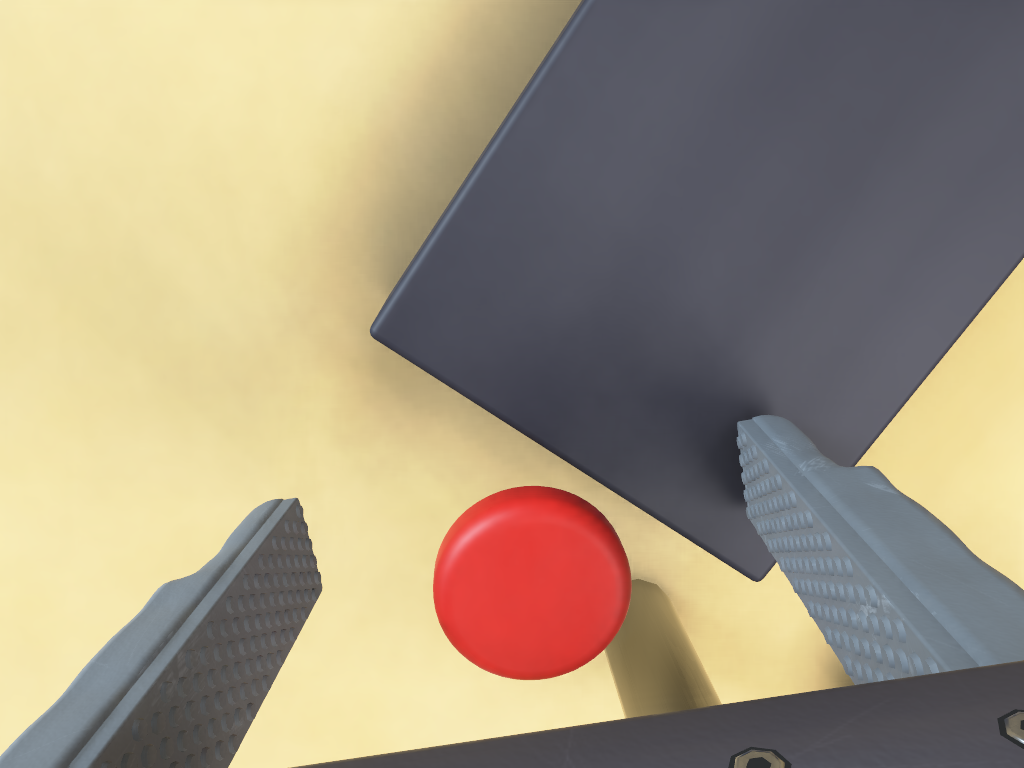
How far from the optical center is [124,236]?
21.0cm

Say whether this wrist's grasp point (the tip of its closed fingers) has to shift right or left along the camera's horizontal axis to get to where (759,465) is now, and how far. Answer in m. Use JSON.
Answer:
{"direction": "right", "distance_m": 0.046}

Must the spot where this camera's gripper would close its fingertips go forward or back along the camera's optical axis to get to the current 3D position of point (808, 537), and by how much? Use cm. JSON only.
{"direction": "back", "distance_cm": 5.3}

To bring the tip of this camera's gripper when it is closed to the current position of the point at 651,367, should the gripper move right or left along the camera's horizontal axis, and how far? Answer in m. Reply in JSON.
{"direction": "right", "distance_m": 0.028}

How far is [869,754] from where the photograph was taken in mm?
62

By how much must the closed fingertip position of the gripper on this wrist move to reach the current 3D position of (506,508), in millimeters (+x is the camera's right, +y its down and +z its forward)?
(-4, -4, -29)

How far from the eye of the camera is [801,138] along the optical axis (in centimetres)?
16.6

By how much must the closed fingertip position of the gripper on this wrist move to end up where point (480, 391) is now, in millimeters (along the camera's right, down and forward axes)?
(-9, -27, -9)

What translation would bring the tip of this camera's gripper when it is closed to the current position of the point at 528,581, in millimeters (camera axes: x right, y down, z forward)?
(1, 10, -27)

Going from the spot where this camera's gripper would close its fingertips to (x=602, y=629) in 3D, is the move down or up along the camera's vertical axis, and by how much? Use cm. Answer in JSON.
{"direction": "down", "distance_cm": 2.1}

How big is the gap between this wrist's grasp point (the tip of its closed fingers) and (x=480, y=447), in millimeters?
50

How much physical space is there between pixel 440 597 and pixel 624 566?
3.7cm

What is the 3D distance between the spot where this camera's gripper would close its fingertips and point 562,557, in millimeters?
29

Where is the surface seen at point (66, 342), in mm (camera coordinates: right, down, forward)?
(-120, -11, 216)

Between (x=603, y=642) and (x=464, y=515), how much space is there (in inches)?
1.49

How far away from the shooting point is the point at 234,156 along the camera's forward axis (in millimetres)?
207

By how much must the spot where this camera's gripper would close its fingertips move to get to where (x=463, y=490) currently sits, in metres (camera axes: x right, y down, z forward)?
(-0.017, 0.003, 0.050)

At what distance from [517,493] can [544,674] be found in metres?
0.038

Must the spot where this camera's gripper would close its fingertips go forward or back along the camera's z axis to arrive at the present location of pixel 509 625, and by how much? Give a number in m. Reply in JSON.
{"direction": "back", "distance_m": 0.025}

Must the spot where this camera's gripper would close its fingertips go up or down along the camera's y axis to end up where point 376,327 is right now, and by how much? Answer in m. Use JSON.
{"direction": "up", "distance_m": 0.040}
